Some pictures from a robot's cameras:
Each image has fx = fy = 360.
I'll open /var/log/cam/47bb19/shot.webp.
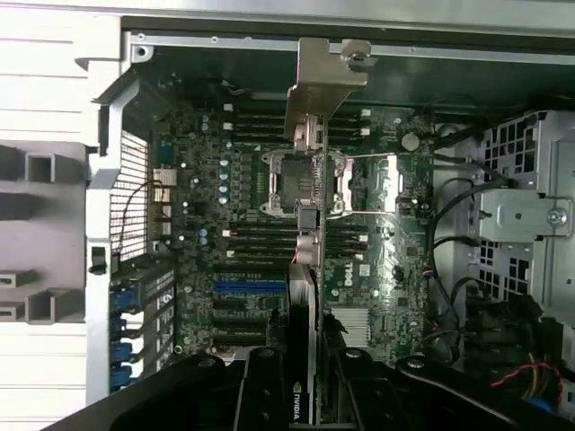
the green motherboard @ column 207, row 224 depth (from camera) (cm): 39.3
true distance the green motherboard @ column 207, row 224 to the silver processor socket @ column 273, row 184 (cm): 8.6
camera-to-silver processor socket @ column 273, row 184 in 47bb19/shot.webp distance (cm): 39.1
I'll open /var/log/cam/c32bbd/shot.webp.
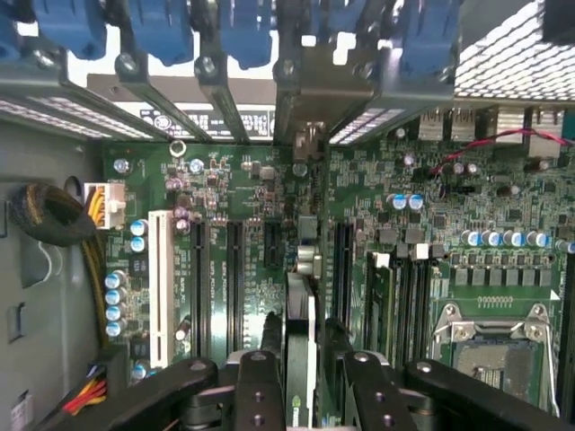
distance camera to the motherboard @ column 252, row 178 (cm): 20.1
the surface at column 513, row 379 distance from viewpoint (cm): 21.6
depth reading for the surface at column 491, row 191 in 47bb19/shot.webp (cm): 31.9
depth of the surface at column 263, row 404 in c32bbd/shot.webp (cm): 7.9
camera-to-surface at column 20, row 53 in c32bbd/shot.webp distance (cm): 8.5
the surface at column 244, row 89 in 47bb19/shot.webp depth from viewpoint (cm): 36.4
